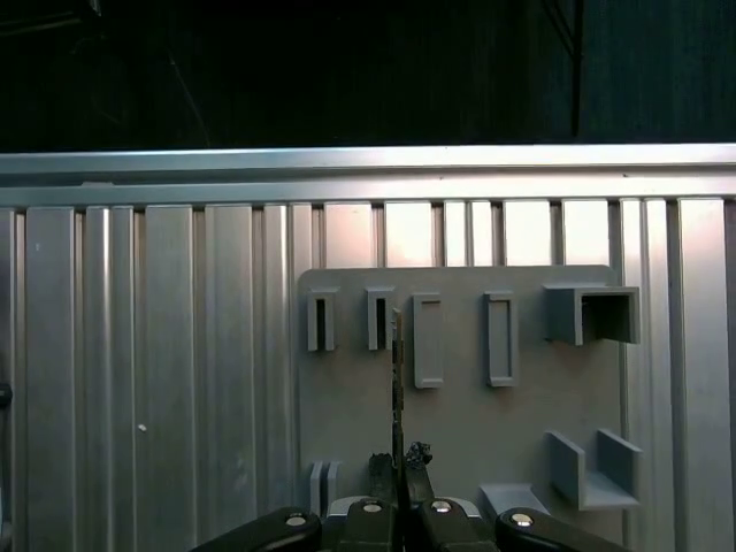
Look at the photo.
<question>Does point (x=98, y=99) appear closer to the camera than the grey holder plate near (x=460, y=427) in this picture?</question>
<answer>no</answer>
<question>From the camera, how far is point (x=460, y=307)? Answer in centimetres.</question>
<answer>approx. 29.3 centimetres</answer>
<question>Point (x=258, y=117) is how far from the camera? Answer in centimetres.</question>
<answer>approx. 111.9 centimetres</answer>
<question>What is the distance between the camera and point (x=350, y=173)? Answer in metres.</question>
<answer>approx. 0.301 metres</answer>
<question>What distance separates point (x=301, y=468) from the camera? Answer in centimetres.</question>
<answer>approx. 29.3 centimetres</answer>
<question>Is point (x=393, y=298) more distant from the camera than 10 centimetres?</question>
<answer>yes</answer>
